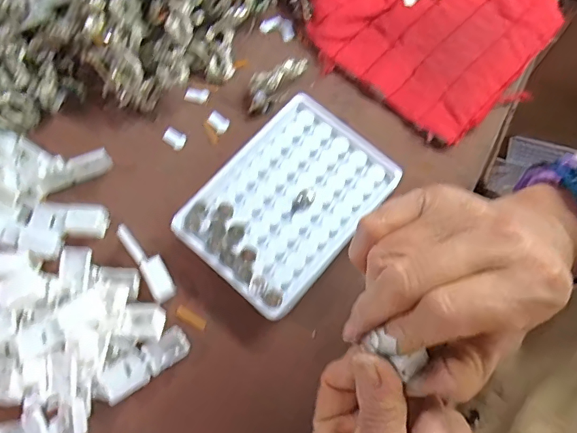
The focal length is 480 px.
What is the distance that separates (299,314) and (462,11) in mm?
266

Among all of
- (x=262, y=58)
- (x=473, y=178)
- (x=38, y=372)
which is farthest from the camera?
(x=262, y=58)

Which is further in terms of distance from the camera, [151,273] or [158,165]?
[158,165]

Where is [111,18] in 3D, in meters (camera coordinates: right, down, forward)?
(-0.132, -0.148, 0.358)

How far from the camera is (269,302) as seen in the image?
300 mm

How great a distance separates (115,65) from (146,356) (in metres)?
0.208

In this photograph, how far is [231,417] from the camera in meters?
0.302

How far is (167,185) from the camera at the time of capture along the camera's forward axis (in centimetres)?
35.5

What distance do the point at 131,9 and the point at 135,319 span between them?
232mm

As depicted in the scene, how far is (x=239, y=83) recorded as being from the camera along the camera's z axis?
14.84 inches

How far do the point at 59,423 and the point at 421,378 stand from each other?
22.1 cm

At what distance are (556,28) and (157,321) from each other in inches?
14.40

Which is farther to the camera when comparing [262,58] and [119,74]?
[262,58]

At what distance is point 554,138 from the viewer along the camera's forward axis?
2.918 feet

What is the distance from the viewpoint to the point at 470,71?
1.205 ft

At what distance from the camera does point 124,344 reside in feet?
1.019

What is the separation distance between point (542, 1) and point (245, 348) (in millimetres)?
351

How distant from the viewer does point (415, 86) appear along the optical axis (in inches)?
14.46

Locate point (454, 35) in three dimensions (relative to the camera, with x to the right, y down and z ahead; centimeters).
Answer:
(12.9, -14.0, 37.3)

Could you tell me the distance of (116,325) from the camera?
1.008 feet

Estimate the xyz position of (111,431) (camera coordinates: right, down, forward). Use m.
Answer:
(-0.111, 0.135, 0.301)

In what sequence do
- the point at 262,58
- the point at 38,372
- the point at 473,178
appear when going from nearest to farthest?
the point at 38,372 < the point at 473,178 < the point at 262,58

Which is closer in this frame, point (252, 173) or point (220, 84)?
point (252, 173)
